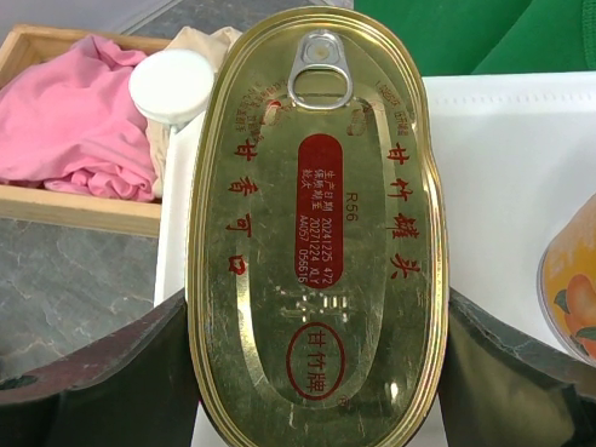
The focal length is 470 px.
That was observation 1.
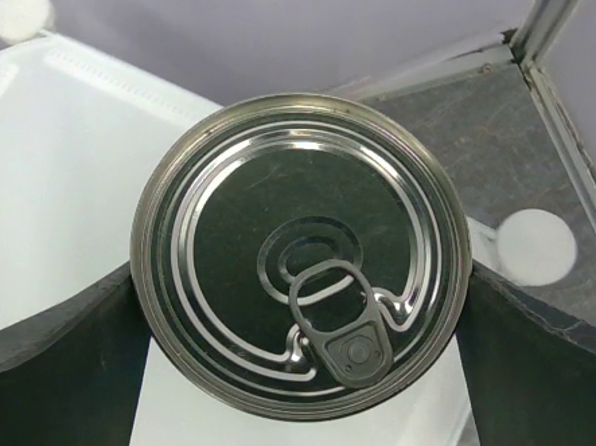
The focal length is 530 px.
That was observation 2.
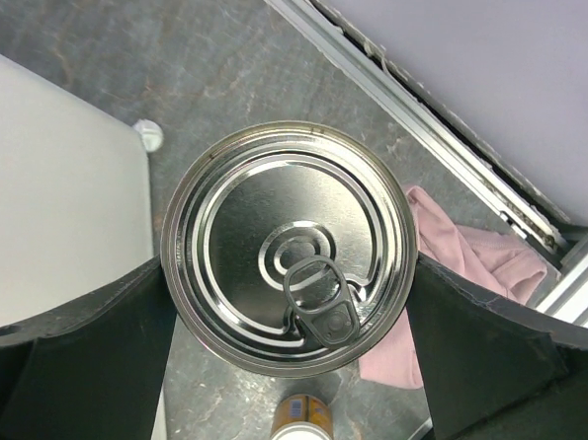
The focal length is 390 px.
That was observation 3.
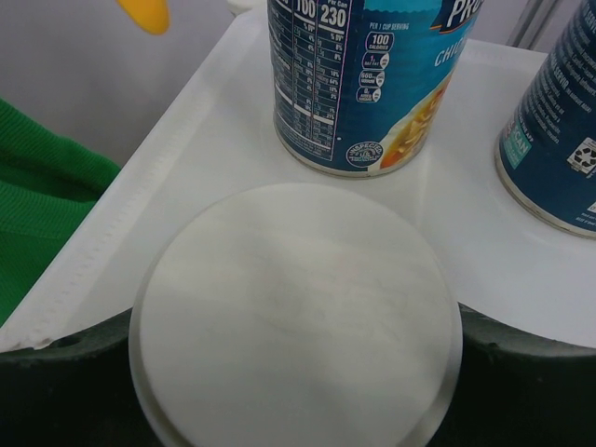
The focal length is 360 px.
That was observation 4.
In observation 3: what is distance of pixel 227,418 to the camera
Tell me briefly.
Somewhere near 0.430 m.
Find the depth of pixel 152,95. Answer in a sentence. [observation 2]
Pixel 152,95 sits about 0.279 m away.
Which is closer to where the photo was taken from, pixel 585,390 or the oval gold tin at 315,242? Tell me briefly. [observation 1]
Should be pixel 585,390.
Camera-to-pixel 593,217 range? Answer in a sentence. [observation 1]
The depth is 0.137 m.
